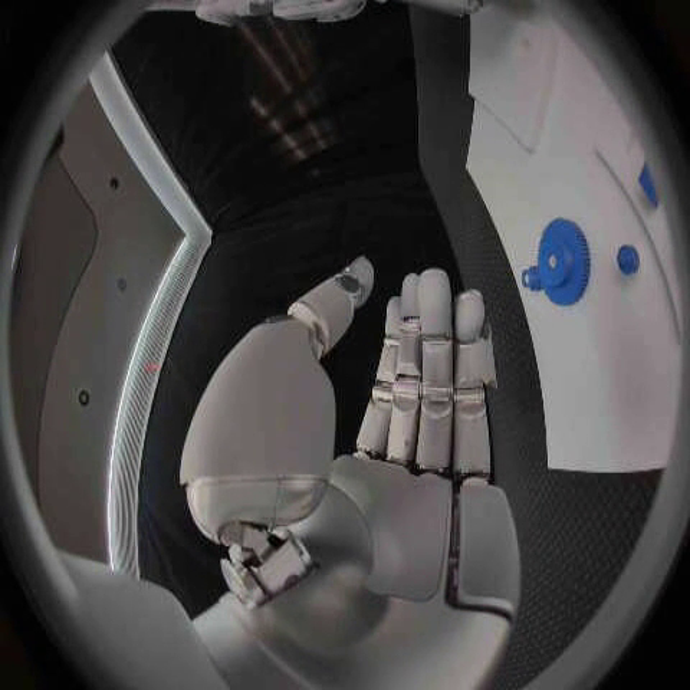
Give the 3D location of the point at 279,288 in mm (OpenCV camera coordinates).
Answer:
(-432, -298, 1173)

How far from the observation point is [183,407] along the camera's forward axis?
106.9 cm

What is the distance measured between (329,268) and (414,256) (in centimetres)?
52.1

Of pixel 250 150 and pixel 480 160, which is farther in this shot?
pixel 250 150

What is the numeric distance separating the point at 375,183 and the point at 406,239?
1.572ft

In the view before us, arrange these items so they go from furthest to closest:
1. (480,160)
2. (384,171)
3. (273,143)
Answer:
(384,171)
(273,143)
(480,160)

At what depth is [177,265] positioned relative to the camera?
108.9cm

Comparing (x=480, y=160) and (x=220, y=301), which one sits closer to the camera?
(x=480, y=160)

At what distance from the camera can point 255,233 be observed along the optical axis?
1.314m

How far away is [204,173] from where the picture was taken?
2.932 ft

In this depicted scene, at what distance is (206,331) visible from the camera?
117.8 cm

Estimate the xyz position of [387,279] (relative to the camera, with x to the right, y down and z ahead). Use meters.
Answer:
(0.229, -0.310, 1.082)

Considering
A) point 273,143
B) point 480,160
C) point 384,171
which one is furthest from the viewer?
point 384,171

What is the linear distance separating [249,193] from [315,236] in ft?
1.977

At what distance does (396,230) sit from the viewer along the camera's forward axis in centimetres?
115.4

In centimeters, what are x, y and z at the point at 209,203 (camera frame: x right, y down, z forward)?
(-106.7, -88.5, 112.0)

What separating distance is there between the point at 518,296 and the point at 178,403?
1733 mm

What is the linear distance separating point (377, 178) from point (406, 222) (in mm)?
403

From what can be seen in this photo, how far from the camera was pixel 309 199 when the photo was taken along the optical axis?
1.303 meters

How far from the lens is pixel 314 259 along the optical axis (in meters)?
1.185

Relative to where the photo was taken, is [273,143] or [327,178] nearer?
[273,143]

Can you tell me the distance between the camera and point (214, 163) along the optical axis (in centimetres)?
85.9

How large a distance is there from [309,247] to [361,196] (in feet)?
1.625
